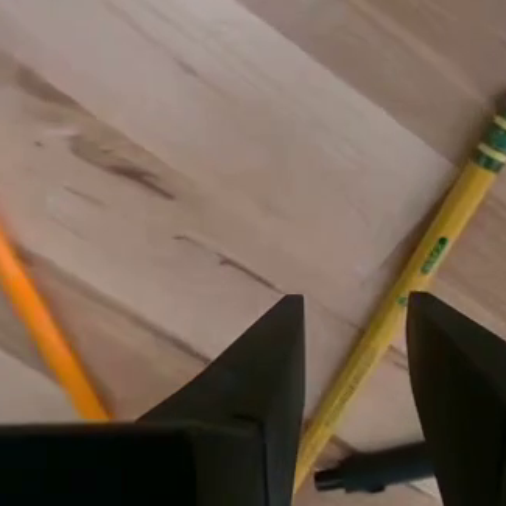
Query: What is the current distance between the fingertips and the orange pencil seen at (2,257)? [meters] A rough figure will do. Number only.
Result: 0.11
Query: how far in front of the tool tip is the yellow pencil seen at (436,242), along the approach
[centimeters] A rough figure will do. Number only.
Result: 2
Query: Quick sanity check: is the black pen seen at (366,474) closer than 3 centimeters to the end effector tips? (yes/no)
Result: no
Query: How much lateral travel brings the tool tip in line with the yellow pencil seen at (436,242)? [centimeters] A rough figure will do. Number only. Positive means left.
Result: -2
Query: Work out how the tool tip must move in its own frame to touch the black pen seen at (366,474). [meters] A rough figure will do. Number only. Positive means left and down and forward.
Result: (-0.01, 0.07, 0.02)
